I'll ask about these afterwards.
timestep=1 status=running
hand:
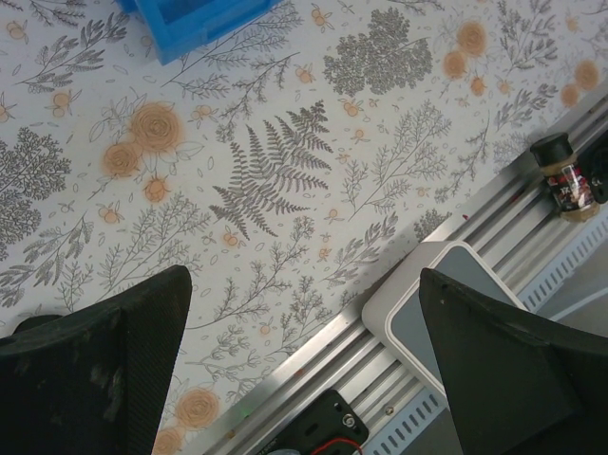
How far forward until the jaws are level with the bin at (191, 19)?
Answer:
23.0 centimetres
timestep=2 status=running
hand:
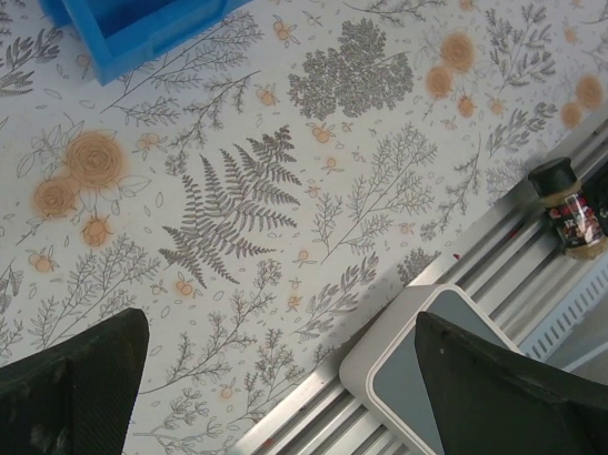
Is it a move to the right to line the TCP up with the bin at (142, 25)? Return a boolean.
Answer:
false
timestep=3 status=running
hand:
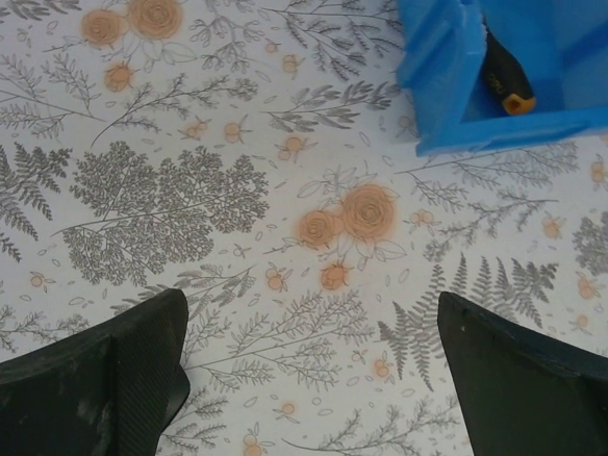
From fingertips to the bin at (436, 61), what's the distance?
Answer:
18.8 centimetres
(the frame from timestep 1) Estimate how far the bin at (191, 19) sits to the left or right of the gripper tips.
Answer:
9.0 centimetres to the left
